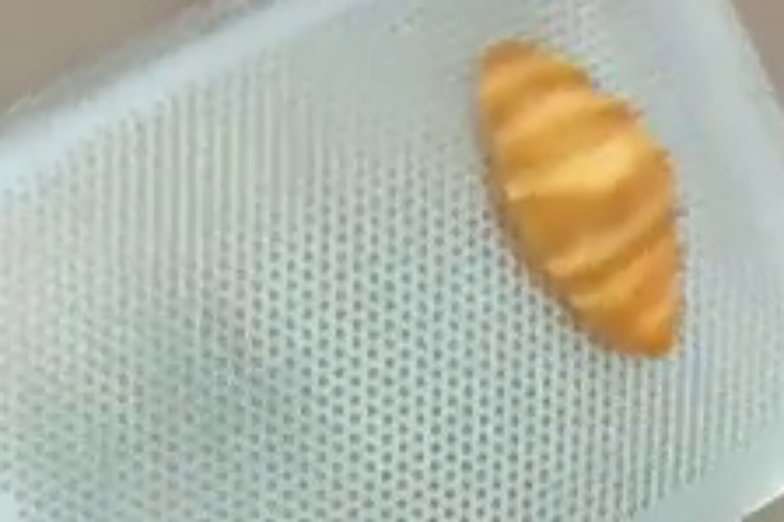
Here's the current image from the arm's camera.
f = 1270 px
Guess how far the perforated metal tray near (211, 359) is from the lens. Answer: 51.9 centimetres
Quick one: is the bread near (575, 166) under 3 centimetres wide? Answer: nope
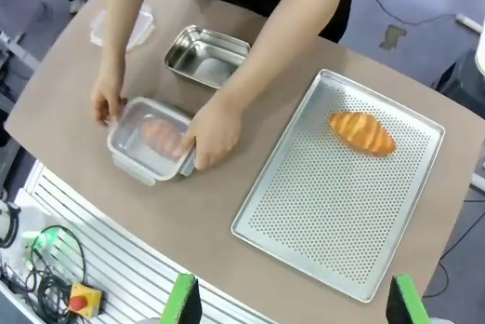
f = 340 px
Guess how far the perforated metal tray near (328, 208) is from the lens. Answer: 66.0 centimetres
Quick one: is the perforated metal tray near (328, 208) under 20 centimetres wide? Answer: nope
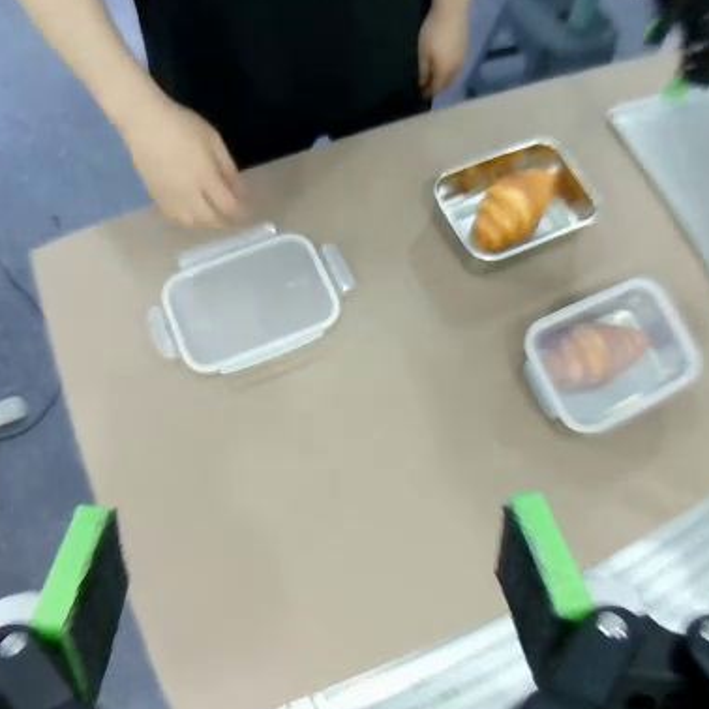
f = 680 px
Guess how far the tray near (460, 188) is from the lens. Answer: 81.1 centimetres
